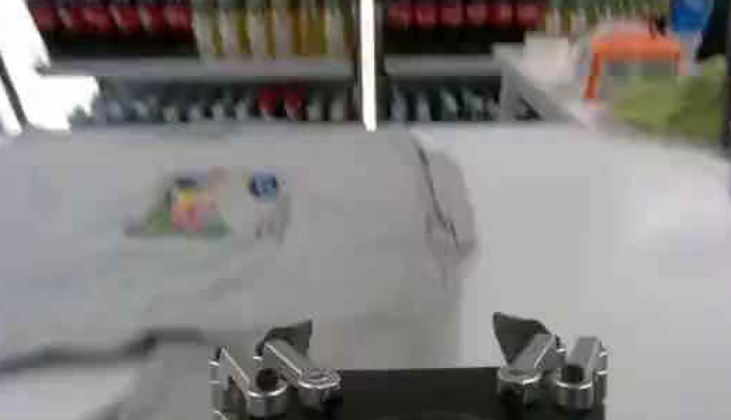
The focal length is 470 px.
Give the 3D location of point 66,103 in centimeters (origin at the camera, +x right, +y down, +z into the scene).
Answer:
(-87.2, -31.0, 142.0)

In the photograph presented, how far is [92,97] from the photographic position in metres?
1.413

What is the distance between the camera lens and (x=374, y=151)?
44.3 centimetres

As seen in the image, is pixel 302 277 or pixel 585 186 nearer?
pixel 302 277

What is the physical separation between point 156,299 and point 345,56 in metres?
1.097

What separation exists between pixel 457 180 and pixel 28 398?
326mm

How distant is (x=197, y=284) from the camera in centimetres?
30.8

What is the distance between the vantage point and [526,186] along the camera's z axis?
0.400 meters

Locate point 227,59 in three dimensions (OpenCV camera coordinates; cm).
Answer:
(-38.0, -41.3, 132.5)

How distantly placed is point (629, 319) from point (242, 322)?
243mm

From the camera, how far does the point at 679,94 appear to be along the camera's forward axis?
0.561 m

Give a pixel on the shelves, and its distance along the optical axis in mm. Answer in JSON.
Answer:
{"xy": [220, 20], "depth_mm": 1286}

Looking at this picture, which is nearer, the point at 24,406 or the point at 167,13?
the point at 24,406

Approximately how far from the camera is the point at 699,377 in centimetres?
24.9

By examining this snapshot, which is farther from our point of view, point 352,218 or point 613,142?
point 613,142

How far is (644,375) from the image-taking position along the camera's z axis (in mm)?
253

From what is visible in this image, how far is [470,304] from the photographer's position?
297mm

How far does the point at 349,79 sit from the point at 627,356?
47.68 inches
